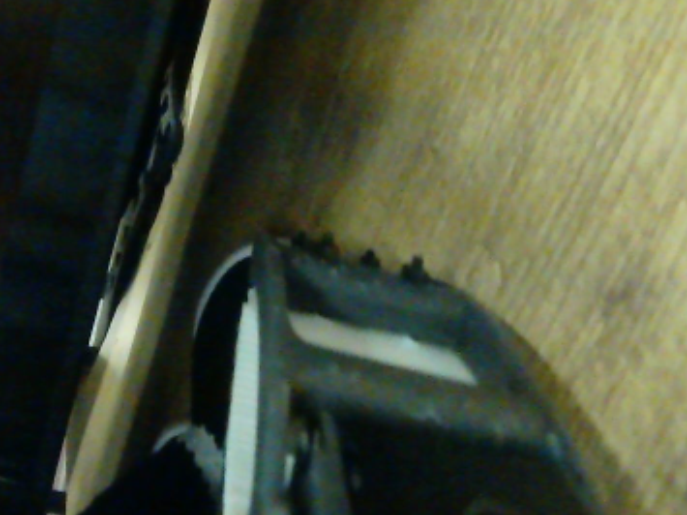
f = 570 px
Point (544,366) further away than point (196,233)? Write 1 for yes and 0 for no.
Answer: 0
I need to know which of point (407,237) and point (246,179) is farther from the camera.
Answer: point (246,179)
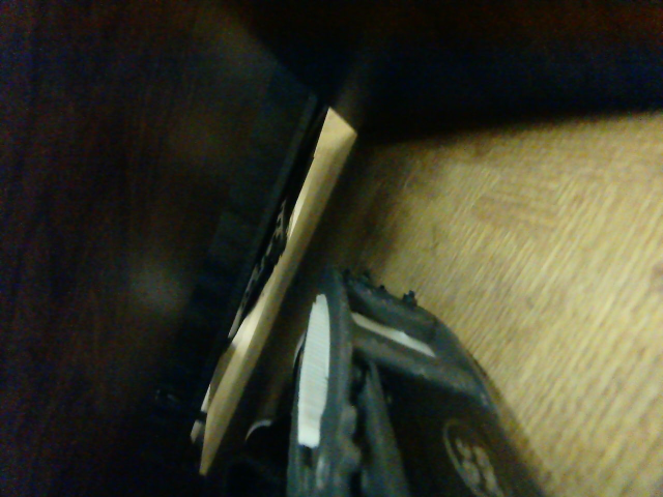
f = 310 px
Point (256,205) further away than point (324,176)? Write 1 for yes and 0 for no.
Answer: 1
I need to know which of point (393,279) and point (269,207) is farther from the camera.
Answer: point (269,207)
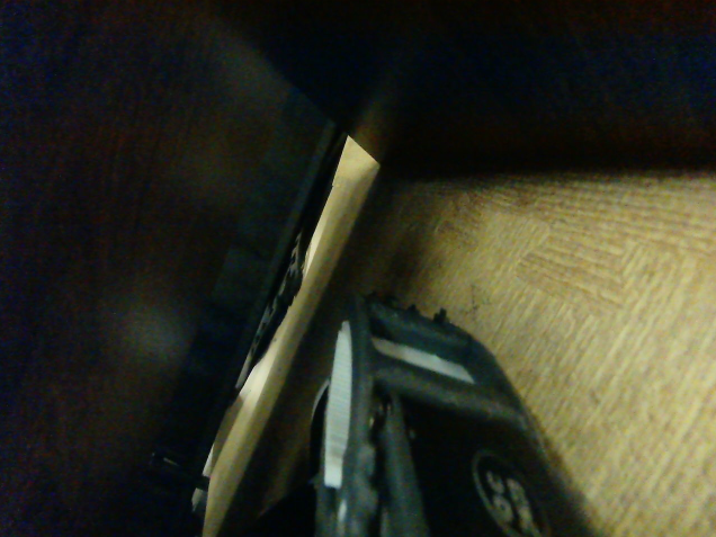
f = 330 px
Point (553,139) further away than point (321,314)? Write 1 for yes and 0 for no.
Answer: 0
I need to know which of point (533,171) and point (345,263) is farther from the camera.
Answer: point (345,263)
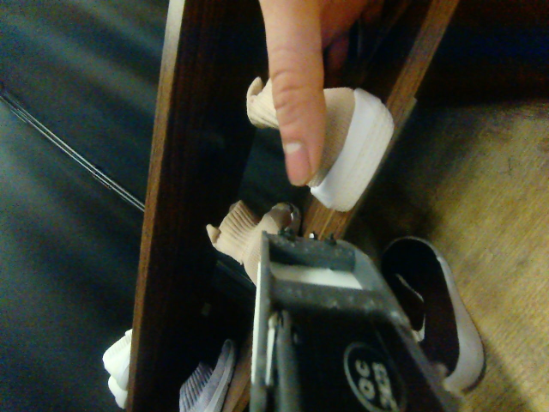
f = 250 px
Point (238,222) further away than point (493,322)? Write 1 for yes and 0 for no.
Answer: 1
I need to know which of point (161,381) and point (414,229) is farther from the camera.
Answer: point (161,381)
